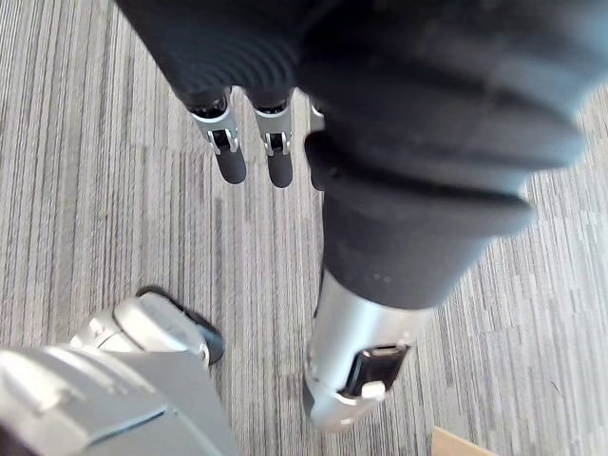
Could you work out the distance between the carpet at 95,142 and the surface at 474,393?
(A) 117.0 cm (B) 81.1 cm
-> A
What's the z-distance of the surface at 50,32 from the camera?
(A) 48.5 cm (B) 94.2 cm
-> A
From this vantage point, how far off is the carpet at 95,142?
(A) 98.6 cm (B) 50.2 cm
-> B
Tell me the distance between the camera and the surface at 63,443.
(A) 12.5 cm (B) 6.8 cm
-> A
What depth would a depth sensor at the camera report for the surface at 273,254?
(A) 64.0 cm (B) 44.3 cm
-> A
